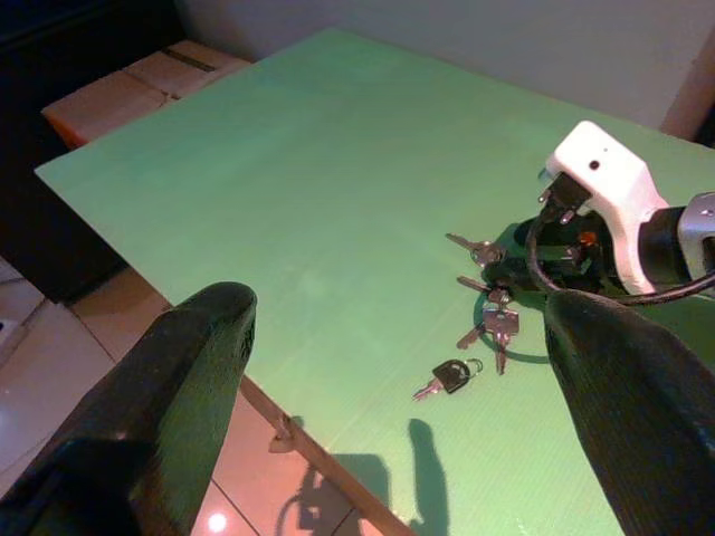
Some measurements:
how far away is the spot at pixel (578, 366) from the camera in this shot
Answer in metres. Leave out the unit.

0.086

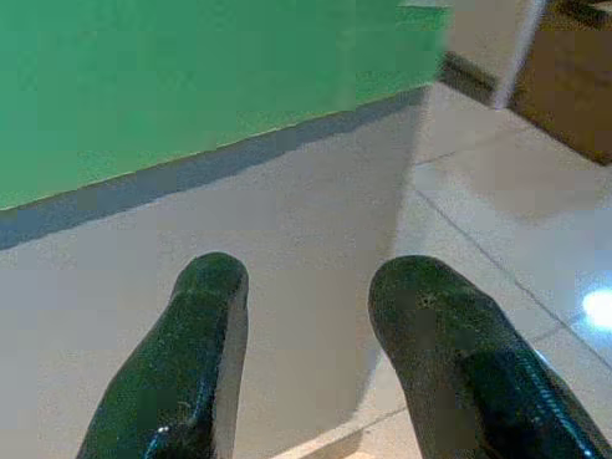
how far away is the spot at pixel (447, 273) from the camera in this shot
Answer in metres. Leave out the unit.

0.091

